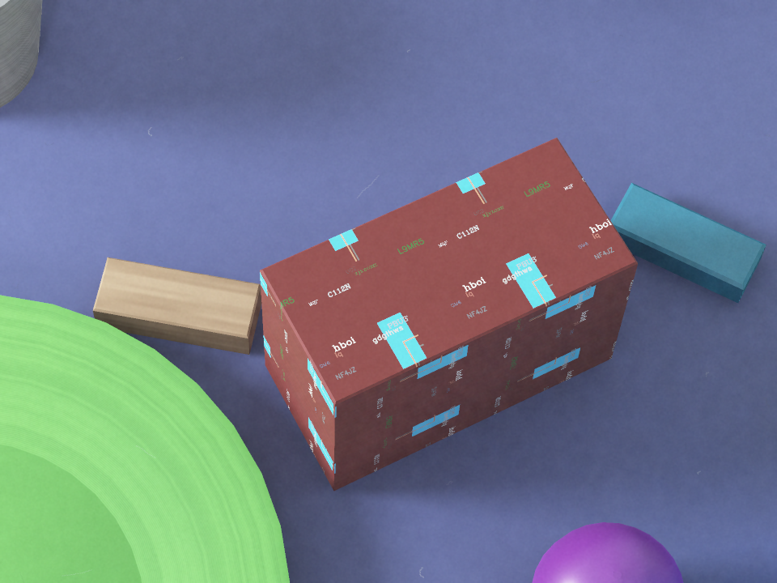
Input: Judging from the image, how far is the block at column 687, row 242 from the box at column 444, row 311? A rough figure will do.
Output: They're about 139 mm apart.
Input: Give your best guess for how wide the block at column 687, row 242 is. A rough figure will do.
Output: About 26 mm.
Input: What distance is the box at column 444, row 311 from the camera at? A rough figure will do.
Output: I'd say 776 mm.
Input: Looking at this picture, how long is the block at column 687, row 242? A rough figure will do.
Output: Approximately 60 mm.
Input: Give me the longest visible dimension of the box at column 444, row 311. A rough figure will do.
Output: 147 mm or so.
